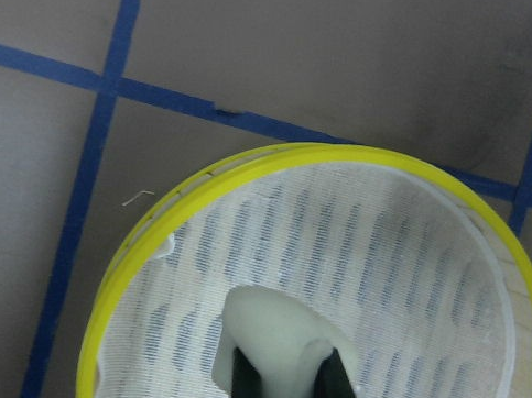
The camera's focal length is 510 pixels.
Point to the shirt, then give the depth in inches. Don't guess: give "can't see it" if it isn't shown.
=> can't see it
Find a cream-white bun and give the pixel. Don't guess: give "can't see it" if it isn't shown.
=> [277, 355]
